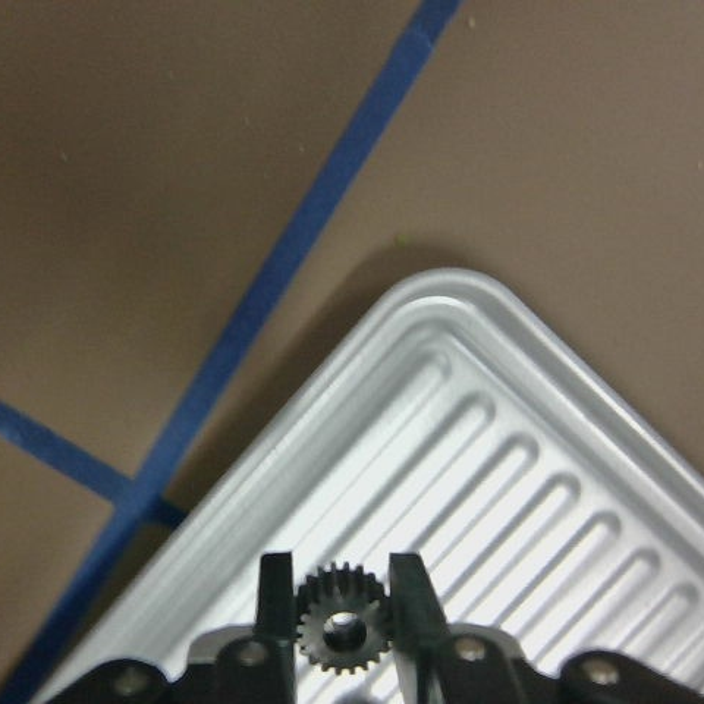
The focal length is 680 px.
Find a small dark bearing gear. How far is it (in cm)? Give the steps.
Pixel: (341, 602)
Opposite edges: (343, 565), (343, 671)
Size in the image = 671 - 565 = 106 px
Real size ~ 2.1 cm
Distance from the camera = focal length * real size / size in the image = 680 * 2.1 / 106 = 13.5 cm
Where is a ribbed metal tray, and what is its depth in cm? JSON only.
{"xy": [455, 439], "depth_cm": 21.8}
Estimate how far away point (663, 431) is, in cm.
22.5
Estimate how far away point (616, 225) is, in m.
0.213
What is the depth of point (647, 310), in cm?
21.8
